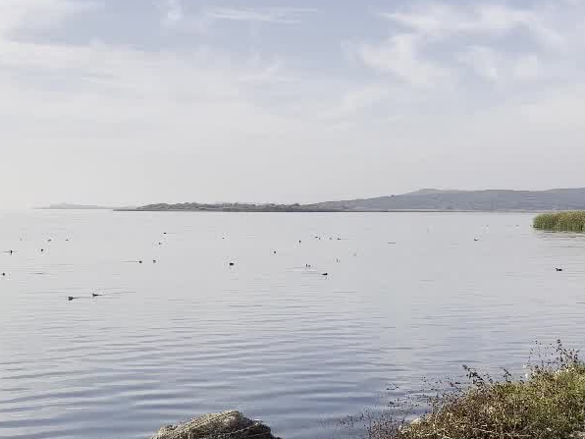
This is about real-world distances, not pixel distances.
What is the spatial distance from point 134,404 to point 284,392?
11.1 ft

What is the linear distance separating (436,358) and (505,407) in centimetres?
1238

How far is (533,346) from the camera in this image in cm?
2807

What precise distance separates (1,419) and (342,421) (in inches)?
265

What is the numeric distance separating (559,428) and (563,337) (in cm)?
1716

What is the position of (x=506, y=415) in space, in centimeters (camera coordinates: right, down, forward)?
(302, 278, 1358)

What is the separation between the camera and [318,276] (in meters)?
55.9

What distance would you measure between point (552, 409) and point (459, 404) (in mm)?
1341

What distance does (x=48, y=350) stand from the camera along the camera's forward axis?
2752 cm

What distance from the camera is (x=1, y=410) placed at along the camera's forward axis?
63.8 feet

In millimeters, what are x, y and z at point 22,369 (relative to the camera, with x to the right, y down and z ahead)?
(-7000, 3890, 24149)

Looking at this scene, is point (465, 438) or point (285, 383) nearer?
point (465, 438)

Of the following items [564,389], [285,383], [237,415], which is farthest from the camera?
[285,383]

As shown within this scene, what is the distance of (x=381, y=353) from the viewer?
88.6 feet

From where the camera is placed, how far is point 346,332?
31260 mm

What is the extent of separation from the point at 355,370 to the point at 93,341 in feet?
30.9

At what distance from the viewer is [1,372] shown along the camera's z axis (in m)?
23.8

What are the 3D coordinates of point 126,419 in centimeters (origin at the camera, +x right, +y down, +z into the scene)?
(-326, 393, 1838)

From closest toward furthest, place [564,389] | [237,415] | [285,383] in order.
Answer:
1. [237,415]
2. [564,389]
3. [285,383]

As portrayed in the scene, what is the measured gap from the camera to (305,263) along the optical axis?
222 feet

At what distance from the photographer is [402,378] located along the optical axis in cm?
2287

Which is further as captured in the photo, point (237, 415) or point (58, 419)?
point (58, 419)
